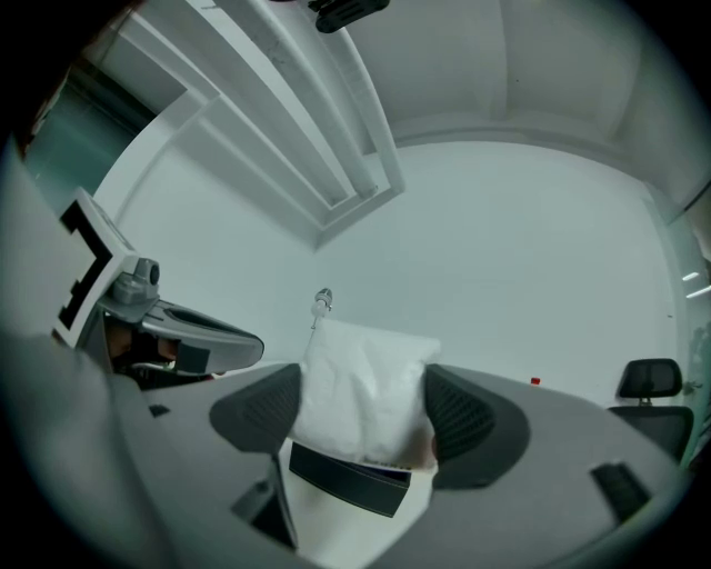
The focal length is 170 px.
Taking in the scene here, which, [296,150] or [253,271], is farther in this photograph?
[296,150]

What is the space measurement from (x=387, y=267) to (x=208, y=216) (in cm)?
82.6

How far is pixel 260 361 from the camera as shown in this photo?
0.73 meters

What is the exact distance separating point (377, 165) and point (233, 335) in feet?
4.67

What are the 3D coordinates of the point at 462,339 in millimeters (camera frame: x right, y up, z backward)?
(402, -220, -574)

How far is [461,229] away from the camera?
2.344ft

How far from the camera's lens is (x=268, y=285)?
797 mm

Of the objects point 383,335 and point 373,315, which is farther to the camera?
point 373,315

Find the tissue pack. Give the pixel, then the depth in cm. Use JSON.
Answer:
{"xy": [366, 389], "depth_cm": 7.9}

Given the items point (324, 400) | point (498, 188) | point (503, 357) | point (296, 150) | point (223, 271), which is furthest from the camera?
point (296, 150)

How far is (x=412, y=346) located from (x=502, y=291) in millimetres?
718

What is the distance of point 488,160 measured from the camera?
75.6cm

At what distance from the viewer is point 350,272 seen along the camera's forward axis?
35.44 inches

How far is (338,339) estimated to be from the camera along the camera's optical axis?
0.10 meters

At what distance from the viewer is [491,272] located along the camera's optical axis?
23.58 inches

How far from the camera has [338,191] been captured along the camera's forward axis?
1099 mm

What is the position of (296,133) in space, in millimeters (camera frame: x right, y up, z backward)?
(-341, 807, -700)

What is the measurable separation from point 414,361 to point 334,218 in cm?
115.5
